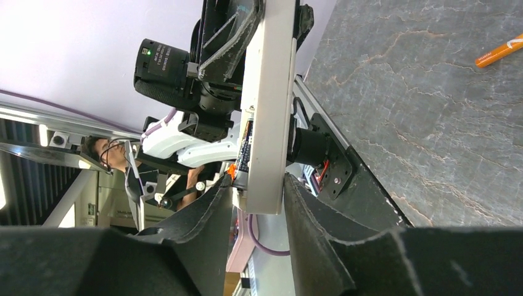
How far ahead of the fingertips is the orange battery at pixel (499, 50), measured along the gripper's pointing direction (mm)? Number only.
133
What side-to-side motion aligns the claw with the dark labelled battery at pixel (244, 145) (mm)?
left 7
How deep is the dark labelled battery at pixel (244, 145) relative to the fingertips, in the gripper's pointing direction (mm)? Number only.
15
Please say whether the orange battery at pixel (499, 50) lies to the right of the robot's hand.
yes
